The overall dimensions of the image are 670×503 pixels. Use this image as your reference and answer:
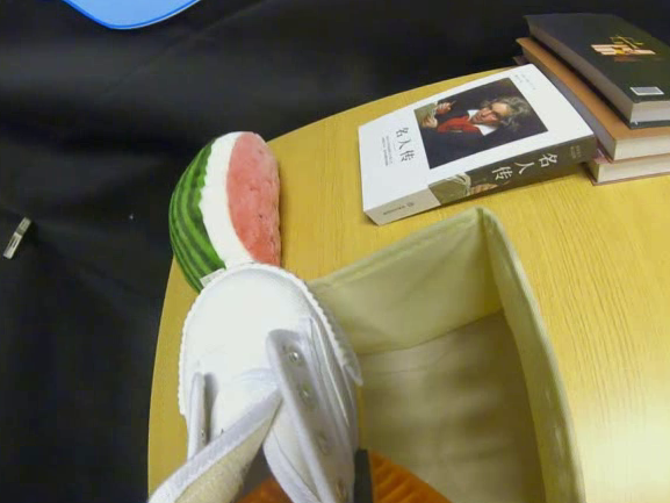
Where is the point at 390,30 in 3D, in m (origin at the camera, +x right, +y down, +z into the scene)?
(0.090, -0.445, 0.551)

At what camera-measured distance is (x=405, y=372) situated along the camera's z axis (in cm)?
33.5

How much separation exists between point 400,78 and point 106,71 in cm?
54.6

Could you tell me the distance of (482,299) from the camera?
284 mm

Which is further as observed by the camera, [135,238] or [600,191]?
[135,238]

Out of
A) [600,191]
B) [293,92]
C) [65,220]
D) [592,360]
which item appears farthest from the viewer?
[65,220]

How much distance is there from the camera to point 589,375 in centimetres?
26.3

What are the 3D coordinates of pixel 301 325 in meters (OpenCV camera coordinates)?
(-0.013, 0.033, 0.145)

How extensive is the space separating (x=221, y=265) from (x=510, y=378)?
13.10 inches

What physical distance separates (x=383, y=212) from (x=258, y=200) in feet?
0.515

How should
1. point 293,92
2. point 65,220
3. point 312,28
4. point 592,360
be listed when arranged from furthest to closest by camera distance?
1. point 65,220
2. point 293,92
3. point 312,28
4. point 592,360

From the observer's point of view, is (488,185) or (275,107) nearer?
(488,185)

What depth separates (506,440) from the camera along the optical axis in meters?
0.259

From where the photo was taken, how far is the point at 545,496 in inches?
8.41

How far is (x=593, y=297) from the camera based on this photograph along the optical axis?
0.296 meters

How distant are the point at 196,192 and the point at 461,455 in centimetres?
44.1

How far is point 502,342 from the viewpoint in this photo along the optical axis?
304 mm

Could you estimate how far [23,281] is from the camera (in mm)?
689

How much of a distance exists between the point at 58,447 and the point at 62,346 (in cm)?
27.7

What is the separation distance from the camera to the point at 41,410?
586 mm

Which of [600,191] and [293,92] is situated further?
[293,92]

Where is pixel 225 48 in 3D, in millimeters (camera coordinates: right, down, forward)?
(-189, -415, 559)

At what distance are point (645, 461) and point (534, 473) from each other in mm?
108
